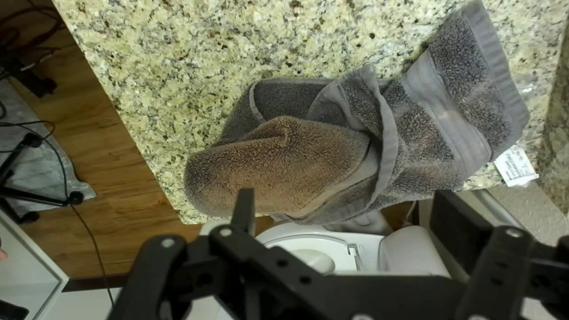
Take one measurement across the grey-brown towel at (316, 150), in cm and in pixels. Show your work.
Physical size ≈ 36.6 cm
Opposite edges: (188, 198), (511, 78)
Size in pixels = √((511 − 188)² + (198 − 78)²) = 345 px
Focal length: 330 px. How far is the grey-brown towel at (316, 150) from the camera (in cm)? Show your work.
Distance = focal length × physical size / size in pixels = 330 × 36.6 / 345 = 35.0 cm
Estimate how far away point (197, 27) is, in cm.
38.1
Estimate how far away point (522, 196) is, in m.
0.488
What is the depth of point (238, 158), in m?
0.346
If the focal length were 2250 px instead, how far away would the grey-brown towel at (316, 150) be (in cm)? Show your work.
Distance = focal length × physical size / size in pixels = 2250 × 36.6 / 345 = 238.7 cm
